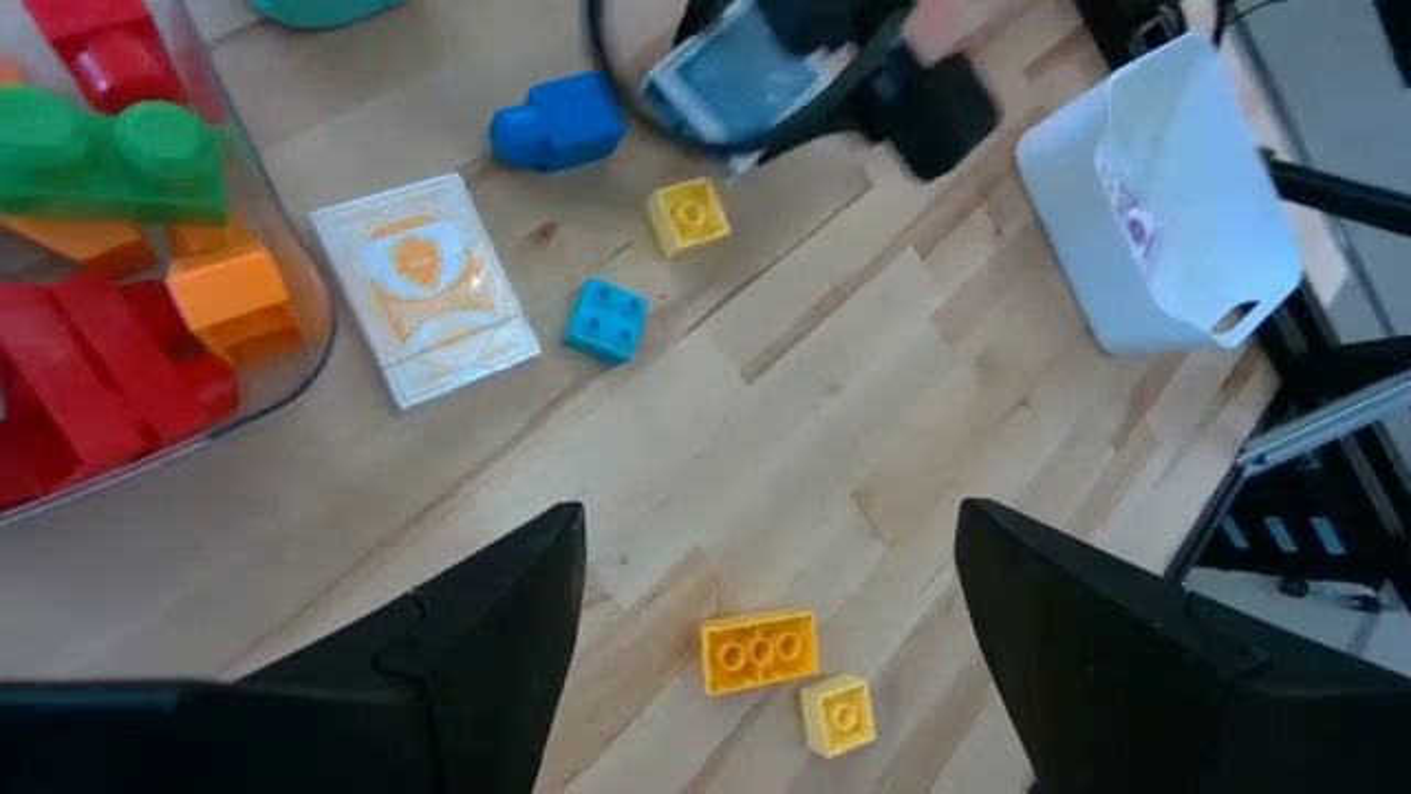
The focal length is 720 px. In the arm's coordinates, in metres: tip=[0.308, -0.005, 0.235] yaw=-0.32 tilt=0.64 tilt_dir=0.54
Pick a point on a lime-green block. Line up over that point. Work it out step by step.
Lime-green block: at (128, 166)
Where the gripper would land: (501, 504)
Error right in the picture ≈ -0.134 m
Error up in the picture ≈ 0.112 m
Picture right, in the arm's axes = (cos(yaw), sin(yaw)) = (cos(-0.32), sin(-0.32)) = (0.949, -0.315)
Picture up, in the arm's axes = (-sin(yaw), cos(yaw)) = (0.315, 0.949)
Move = error right × picture right + error up × picture up = -0.134 × (0.949, -0.315) + 0.112 × (0.315, 0.949) = (-0.092, 0.148) m
New position = tip + move = (0.308, -0.005) + (-0.092, 0.148) = (0.216, 0.143) m
Length of the move = √((-0.092)² + 0.148²) = 0.174 m
Lined up already (within 0.02 m)? 0.174 ≥ 0.02, so no
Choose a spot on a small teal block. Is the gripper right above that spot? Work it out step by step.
Small teal block: at (605, 329)
Where the gripper would land: (501, 504)
Error right in the picture ≈ 0.042 m
Error up in the picture ≈ 0.082 m
Picture right, in the arm's axes = (cos(yaw), sin(yaw)) = (cos(-0.32), sin(-0.32)) = (0.949, -0.315)
Picture up, in the arm's axes = (-sin(yaw), cos(yaw)) = (0.315, 0.949)
Move = error right × picture right + error up × picture up = 0.042 × (0.949, -0.315) + 0.082 × (0.315, 0.949) = (0.066, 0.065) m
New position = tip + move = (0.308, -0.005) + (0.066, 0.065) = (0.374, 0.060) m
Length of the move = √(0.066² + 0.065²) = 0.093 m
Lined up (within 0.02 m)? 0.093 ≥ 0.02, so no
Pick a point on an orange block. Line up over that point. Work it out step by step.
Orange block: at (228, 285)
Where the gripper would land: (501, 504)
Error right in the picture ≈ -0.104 m
Error up in the picture ≈ 0.074 m
Picture right, in the arm's axes = (cos(yaw), sin(yaw)) = (cos(-0.32), sin(-0.32)) = (0.949, -0.315)
Picture up, in the arm's axes = (-sin(yaw), cos(yaw)) = (0.315, 0.949)
Move = error right × picture right + error up × picture up = -0.104 × (0.949, -0.315) + 0.074 × (0.315, 0.949) = (-0.075, 0.103) m
New position = tip + move = (0.308, -0.005) + (-0.075, 0.103) = (0.233, 0.098) m
Length of the move = √((-0.075)² + 0.103²) = 0.127 m
Lined up already (within 0.02 m)? 0.127 ≥ 0.02, so no
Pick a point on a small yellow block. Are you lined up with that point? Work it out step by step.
Small yellow block: at (688, 219)
Where the gripper would land: (501, 504)
Error right in the picture ≈ 0.089 m
Error up in the picture ≈ 0.148 m
Picture right, in the arm's axes = (cos(yaw), sin(yaw)) = (cos(-0.32), sin(-0.32)) = (0.949, -0.315)
Picture up, in the arm's axes = (-sin(yaw), cos(yaw)) = (0.315, 0.949)
Move = error right × picture right + error up × picture up = 0.089 × (0.949, -0.315) + 0.148 × (0.315, 0.949) = (0.131, 0.112) m
New position = tip + move = (0.308, -0.005) + (0.131, 0.112) = (0.439, 0.107) m
Length of the move = √(0.131² + 0.112²) = 0.172 m
Lined up (within 0.02 m)? 0.172 ≥ 0.02, so no
